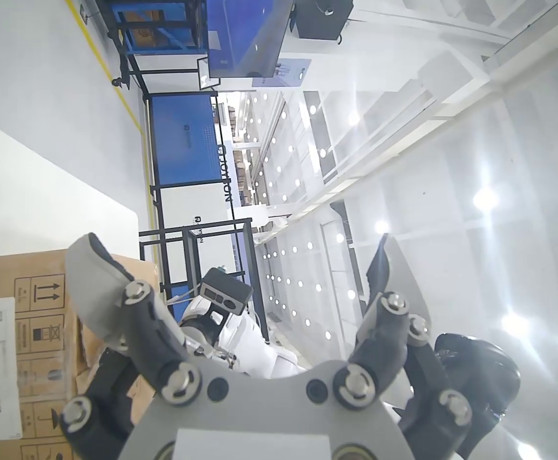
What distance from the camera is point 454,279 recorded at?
4.425 metres

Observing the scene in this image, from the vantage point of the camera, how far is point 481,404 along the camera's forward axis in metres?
0.483

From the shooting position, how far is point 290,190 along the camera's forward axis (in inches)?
280.43

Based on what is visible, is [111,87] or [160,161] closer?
[111,87]

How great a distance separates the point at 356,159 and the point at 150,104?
421.1cm

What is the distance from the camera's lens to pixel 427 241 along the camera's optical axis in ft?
15.829

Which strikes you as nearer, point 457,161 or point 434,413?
point 434,413

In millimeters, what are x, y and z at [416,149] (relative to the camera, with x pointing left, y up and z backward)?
(-2928, 1712, -4948)

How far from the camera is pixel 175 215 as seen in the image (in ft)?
10.411

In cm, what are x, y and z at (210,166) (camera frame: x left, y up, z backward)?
(100.6, 92.4, -334.6)

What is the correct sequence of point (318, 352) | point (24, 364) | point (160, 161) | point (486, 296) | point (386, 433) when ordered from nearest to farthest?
point (386, 433)
point (24, 364)
point (160, 161)
point (486, 296)
point (318, 352)

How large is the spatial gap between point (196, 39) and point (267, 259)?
20.274 feet

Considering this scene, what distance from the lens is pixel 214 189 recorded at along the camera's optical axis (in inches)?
131.80

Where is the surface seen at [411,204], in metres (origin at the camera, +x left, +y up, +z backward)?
(-2.872, 0.558, -5.104)

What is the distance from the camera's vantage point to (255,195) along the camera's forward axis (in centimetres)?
707.5

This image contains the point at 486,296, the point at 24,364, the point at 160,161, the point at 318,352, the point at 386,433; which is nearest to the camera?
the point at 386,433

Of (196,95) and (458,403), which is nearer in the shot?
(458,403)

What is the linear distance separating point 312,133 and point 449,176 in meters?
3.128

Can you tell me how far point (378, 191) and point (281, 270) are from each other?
392.5cm

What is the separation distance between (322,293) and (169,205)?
525.0 centimetres

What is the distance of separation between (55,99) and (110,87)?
1071 mm

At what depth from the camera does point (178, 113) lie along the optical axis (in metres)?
3.302

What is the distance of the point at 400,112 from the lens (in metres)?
4.433
